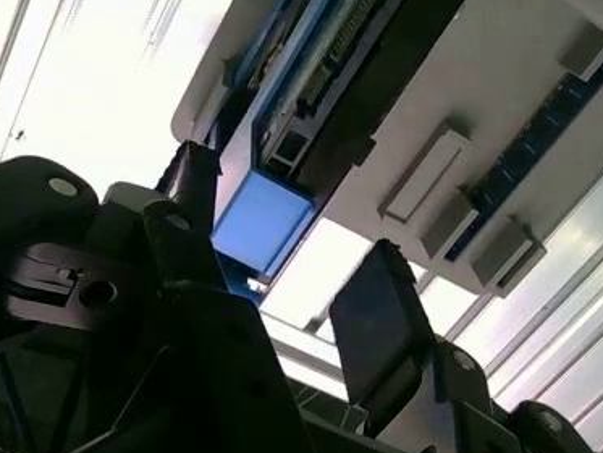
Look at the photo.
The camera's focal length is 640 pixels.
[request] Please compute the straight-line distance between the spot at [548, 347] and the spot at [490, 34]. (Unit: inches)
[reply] Approximately 8.2 in.
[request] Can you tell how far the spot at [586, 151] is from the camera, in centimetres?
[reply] Roughly 34.6 cm.
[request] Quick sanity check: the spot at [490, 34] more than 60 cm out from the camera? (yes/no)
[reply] No
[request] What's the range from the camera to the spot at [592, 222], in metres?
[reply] 0.374 m, roughly.
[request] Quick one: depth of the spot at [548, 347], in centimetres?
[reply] 41.6 cm or so.
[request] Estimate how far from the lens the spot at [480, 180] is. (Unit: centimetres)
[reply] Maybe 34.5 cm.
